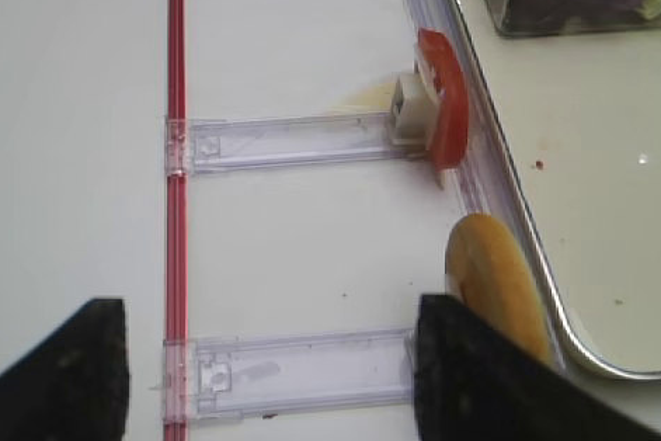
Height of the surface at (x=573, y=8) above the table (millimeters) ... 21
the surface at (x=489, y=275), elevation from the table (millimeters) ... 89
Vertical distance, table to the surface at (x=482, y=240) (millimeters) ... 88
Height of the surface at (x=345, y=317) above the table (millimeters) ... 0
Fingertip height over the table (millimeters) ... 213
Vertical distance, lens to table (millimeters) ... 329
